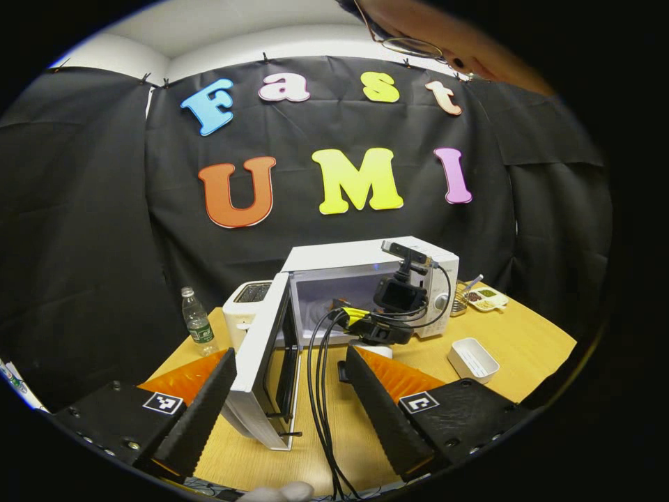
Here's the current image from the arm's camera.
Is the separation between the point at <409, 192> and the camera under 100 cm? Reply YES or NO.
YES

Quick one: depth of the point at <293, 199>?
77.3 cm

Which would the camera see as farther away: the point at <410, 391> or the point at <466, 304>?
the point at <466, 304>

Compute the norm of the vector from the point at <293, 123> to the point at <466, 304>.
94.3 cm

